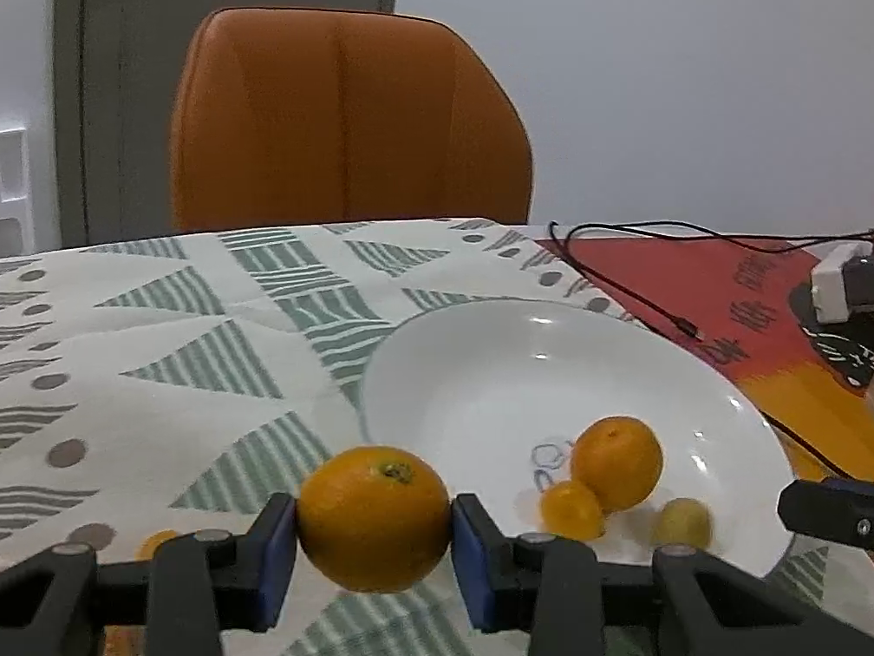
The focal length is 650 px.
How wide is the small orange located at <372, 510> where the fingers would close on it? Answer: 3.3 cm.
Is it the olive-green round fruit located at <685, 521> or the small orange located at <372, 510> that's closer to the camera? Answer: The small orange.
